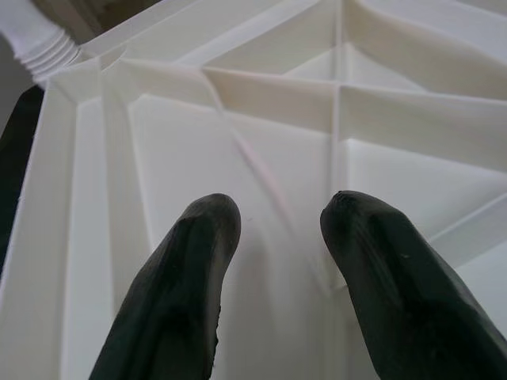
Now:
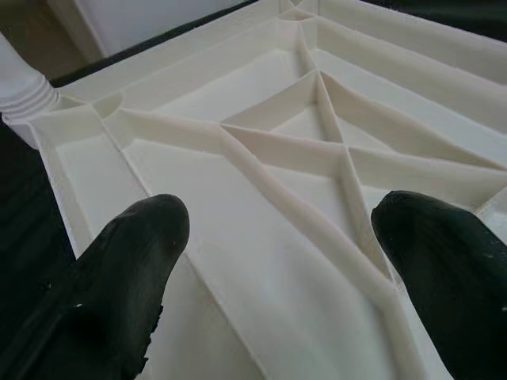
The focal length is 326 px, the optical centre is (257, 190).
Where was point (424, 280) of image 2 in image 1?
on the gripper
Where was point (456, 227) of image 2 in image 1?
on the gripper
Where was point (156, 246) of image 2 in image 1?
on the gripper
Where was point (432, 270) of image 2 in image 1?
on the gripper
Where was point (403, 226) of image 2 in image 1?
on the gripper
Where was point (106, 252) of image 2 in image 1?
on the gripper
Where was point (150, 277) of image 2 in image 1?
on the gripper
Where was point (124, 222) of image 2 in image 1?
on the gripper
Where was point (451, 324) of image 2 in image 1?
on the gripper
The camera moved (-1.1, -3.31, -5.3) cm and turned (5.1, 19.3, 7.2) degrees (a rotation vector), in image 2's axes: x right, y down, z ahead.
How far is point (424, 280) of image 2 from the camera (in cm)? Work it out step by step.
Match in image 1: it moves with the camera, so can't triangulate
Depth: about 7.7 cm
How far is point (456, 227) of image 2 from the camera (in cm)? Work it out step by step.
Match in image 1: it moves with the camera, so can't triangulate
Depth: about 6.8 cm
